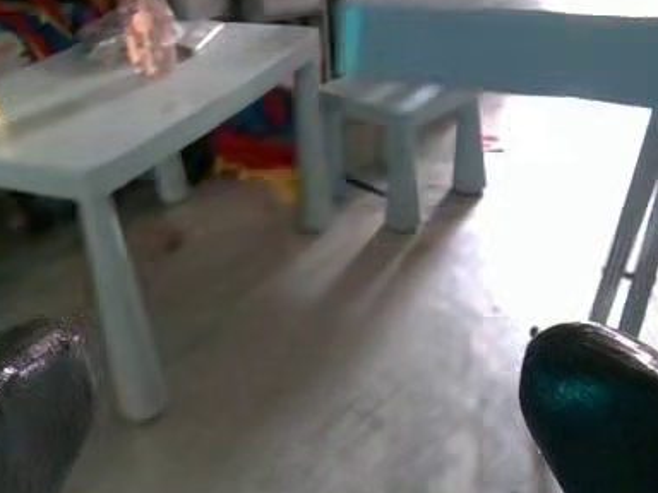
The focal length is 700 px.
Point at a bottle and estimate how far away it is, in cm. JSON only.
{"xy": [148, 16], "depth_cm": 119.2}
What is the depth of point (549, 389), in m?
0.097
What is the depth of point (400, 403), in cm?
114.4
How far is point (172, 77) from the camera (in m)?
1.235
